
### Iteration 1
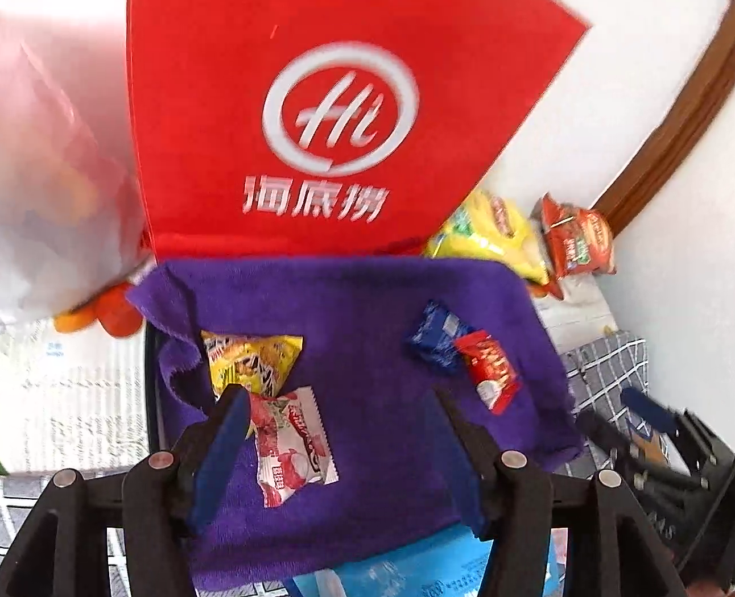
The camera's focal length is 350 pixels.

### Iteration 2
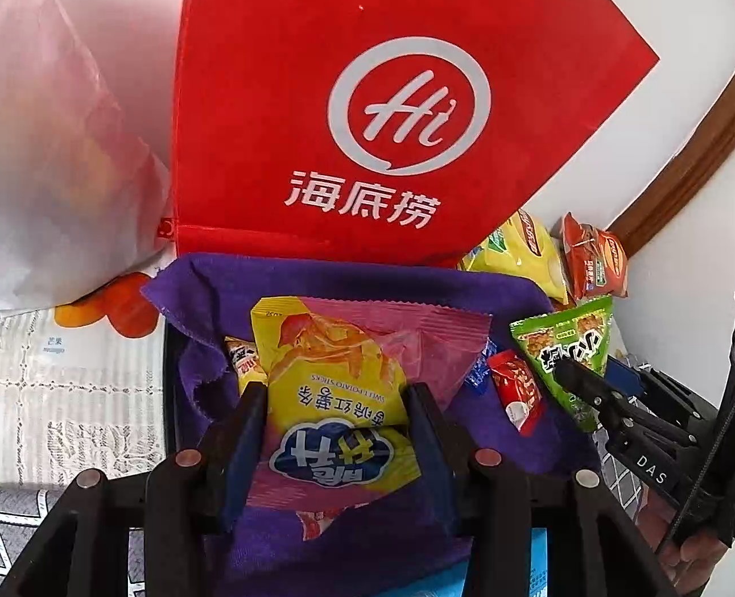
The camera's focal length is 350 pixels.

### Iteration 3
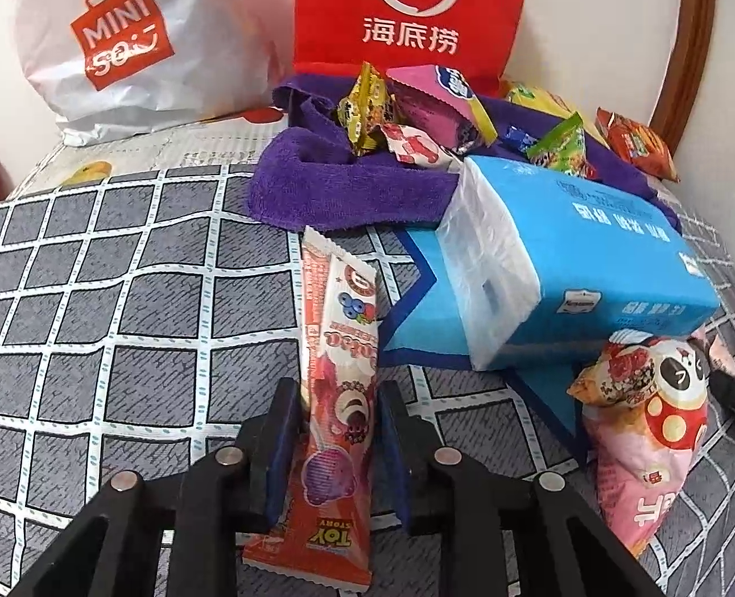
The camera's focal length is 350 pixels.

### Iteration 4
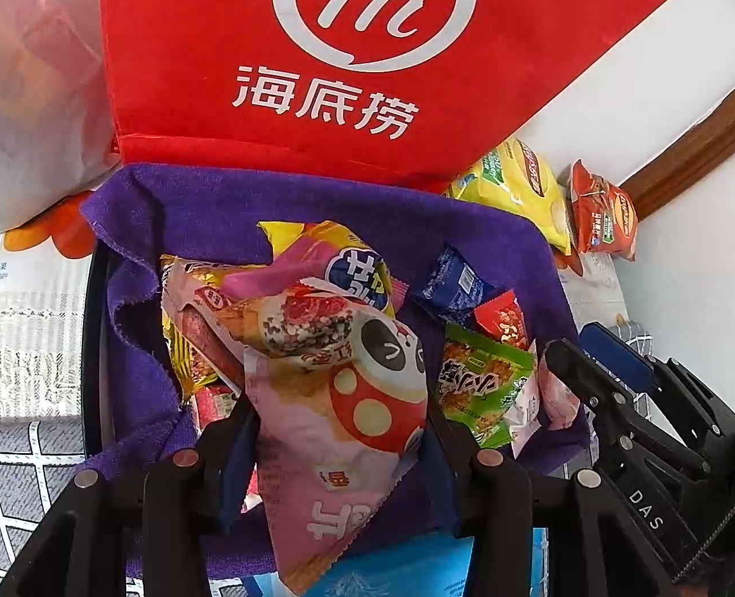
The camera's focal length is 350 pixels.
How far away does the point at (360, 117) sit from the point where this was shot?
168 millimetres
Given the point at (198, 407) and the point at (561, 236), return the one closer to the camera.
The point at (198, 407)
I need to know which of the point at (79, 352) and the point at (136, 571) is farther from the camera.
The point at (79, 352)
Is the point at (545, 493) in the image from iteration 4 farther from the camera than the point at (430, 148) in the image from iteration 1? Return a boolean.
False
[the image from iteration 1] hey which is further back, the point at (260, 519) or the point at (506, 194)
The point at (506, 194)
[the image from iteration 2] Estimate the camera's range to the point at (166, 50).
167 millimetres
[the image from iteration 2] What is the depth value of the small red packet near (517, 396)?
257 millimetres
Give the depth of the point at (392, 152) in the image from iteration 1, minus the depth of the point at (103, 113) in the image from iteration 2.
72 millimetres
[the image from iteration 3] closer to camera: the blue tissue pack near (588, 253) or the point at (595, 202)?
The blue tissue pack near (588, 253)
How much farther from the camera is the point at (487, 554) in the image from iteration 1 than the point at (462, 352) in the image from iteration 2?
27 millimetres
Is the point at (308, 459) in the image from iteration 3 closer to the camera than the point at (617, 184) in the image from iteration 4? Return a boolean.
True
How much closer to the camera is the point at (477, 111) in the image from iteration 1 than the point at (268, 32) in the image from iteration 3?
102 millimetres
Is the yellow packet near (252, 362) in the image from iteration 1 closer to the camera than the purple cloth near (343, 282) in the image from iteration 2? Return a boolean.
True
